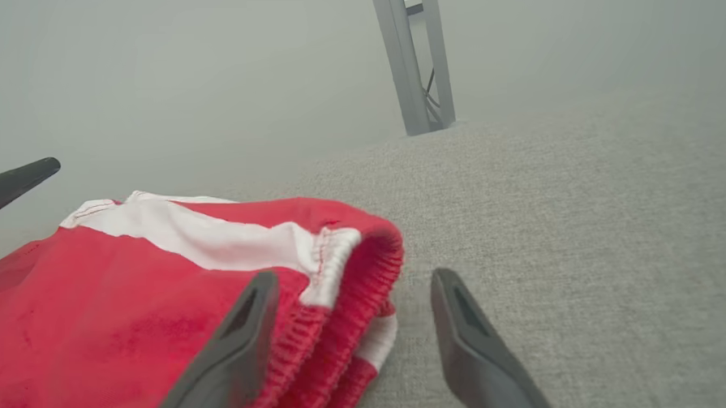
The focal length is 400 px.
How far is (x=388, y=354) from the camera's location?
13.1 cm

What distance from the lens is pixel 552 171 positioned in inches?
7.78

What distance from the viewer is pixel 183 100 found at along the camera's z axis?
1.960ft

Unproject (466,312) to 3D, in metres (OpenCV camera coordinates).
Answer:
(0.024, 0.026, 0.092)

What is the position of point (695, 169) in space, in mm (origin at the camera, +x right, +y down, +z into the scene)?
(138, -14, 170)

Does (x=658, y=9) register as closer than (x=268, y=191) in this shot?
No

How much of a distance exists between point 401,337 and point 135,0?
59.4cm

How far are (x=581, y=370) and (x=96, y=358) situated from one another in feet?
0.536

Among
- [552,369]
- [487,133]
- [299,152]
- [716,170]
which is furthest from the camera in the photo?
[299,152]

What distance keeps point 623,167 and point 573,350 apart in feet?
0.349

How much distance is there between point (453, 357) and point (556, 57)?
0.533m

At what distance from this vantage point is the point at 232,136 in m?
0.620

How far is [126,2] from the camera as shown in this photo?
0.535 metres

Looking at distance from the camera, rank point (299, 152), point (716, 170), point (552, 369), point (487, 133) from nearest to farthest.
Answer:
point (552, 369), point (716, 170), point (487, 133), point (299, 152)

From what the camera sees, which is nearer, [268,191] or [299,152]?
[268,191]

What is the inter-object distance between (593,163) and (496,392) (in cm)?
15.8

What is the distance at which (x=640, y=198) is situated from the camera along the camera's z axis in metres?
0.164

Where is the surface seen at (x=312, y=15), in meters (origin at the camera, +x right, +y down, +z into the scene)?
(-0.065, -0.237, 0.527)

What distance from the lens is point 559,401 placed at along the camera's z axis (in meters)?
0.103

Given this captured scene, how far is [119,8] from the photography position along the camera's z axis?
1.766ft

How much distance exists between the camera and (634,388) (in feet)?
0.333

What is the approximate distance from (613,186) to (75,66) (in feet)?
2.280

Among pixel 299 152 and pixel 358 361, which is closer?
pixel 358 361
